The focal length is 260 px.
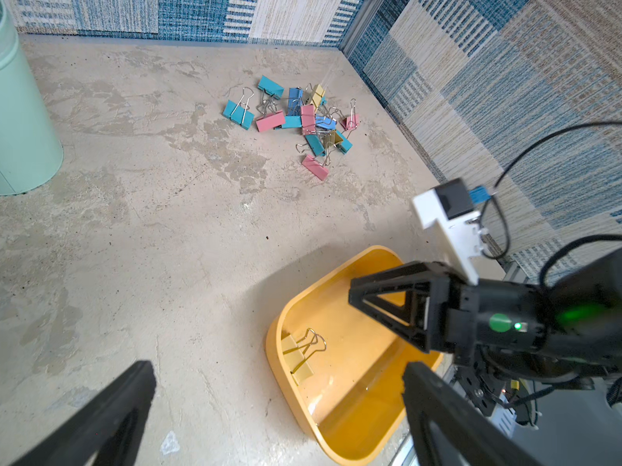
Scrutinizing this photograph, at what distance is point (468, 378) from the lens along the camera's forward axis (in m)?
0.452

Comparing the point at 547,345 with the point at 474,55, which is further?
the point at 474,55

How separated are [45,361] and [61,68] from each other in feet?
1.200

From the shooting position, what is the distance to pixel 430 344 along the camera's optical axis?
254 millimetres

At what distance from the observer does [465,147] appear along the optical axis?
27.29 inches

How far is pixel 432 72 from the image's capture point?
68.2 centimetres

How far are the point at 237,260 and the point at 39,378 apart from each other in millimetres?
215

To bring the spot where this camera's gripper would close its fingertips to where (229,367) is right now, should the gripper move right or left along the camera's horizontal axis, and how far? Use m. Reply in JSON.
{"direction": "left", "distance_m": 0.084}

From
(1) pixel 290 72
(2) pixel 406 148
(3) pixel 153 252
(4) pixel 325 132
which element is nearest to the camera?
(3) pixel 153 252

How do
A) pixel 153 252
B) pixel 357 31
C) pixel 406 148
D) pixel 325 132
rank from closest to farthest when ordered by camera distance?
pixel 153 252
pixel 325 132
pixel 406 148
pixel 357 31

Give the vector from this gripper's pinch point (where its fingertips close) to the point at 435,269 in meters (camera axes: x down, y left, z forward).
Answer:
(-0.016, -0.127, 0.167)

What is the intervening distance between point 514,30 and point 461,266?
0.585m

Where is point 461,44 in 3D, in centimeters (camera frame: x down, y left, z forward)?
(-40.2, -33.8, 62.7)

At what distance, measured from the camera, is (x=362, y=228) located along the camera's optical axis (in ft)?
1.633

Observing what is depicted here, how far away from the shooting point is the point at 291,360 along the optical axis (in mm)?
319

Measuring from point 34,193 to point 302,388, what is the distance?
0.372 meters

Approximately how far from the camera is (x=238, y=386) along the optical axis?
28.9cm

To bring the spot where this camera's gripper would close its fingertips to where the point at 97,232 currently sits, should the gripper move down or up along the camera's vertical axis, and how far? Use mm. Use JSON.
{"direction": "up", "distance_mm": 49}

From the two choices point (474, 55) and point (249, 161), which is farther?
point (474, 55)

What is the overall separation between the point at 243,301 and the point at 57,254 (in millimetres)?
206

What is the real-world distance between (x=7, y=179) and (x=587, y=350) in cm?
54.2

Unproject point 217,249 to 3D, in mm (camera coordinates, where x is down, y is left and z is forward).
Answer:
(20, 126, 339)

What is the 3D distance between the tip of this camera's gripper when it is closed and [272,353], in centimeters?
21.0

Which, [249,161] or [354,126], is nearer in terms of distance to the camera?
[249,161]

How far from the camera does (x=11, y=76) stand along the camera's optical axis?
7.10 inches

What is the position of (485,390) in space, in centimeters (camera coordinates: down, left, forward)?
(23.2, -27.1, 45.4)

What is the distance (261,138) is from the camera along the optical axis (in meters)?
0.464
